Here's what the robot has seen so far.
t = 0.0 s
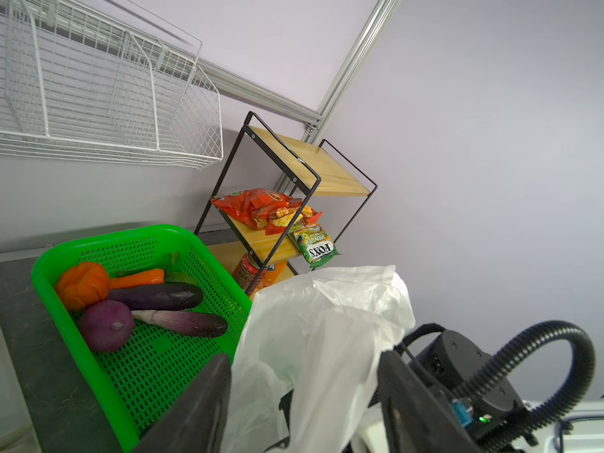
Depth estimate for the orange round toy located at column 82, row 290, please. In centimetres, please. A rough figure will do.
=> 38 centimetres
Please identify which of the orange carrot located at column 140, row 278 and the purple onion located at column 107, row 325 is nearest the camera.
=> the purple onion
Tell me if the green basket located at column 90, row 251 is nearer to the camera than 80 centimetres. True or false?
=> true
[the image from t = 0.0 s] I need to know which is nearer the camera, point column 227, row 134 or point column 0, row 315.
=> point column 0, row 315
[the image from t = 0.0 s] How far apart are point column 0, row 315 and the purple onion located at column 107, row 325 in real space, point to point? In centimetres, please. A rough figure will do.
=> 15 centimetres
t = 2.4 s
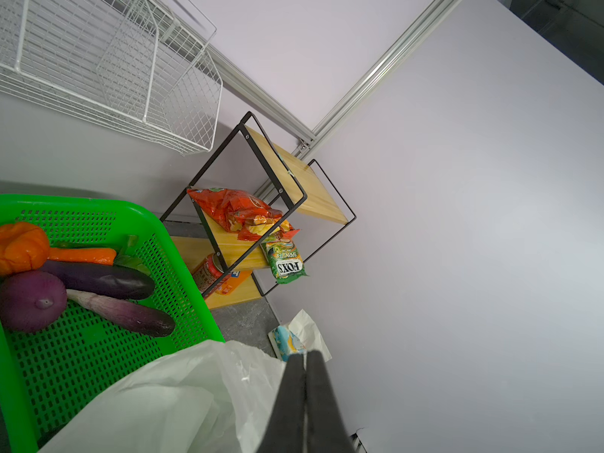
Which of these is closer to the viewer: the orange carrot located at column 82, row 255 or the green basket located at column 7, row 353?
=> the green basket
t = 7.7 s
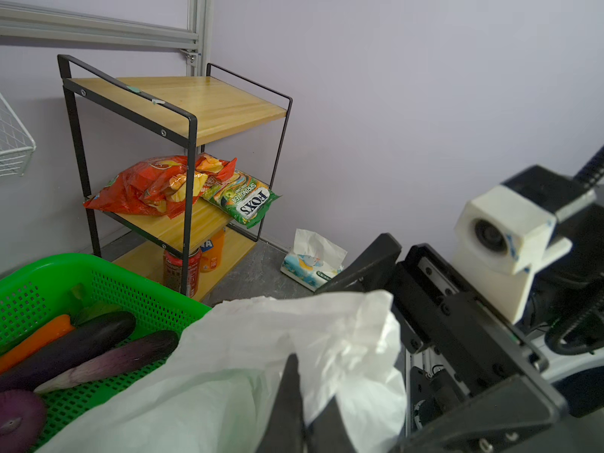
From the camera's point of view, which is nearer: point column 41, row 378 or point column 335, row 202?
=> point column 41, row 378
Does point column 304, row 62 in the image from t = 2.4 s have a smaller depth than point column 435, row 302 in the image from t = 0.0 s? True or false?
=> true
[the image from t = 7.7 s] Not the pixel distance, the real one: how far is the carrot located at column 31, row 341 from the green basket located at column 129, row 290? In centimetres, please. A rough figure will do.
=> 13 centimetres
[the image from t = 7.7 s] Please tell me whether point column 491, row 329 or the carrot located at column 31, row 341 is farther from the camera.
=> the carrot located at column 31, row 341
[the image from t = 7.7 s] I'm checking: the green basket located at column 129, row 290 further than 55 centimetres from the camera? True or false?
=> false
